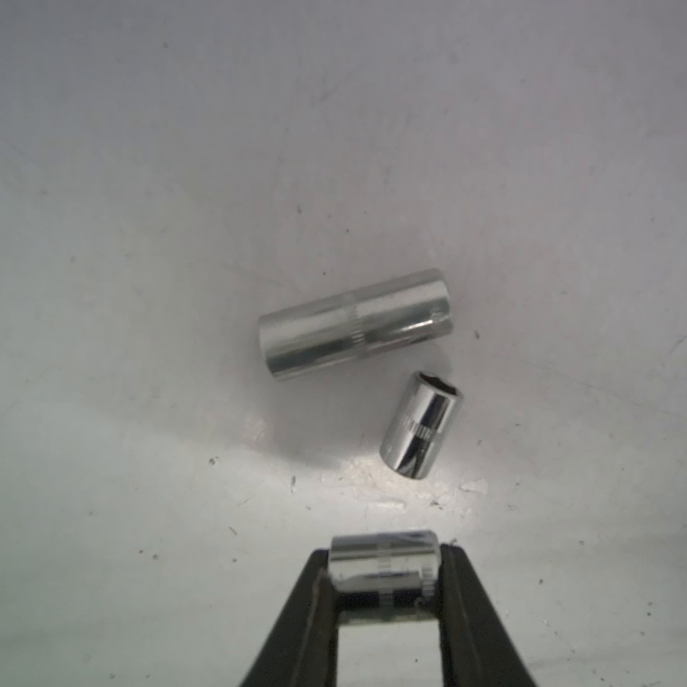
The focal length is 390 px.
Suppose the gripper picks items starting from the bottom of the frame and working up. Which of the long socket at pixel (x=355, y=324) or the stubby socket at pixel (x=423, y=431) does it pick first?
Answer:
The stubby socket.
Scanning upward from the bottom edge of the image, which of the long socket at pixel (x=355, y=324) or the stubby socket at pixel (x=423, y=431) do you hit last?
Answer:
The long socket.
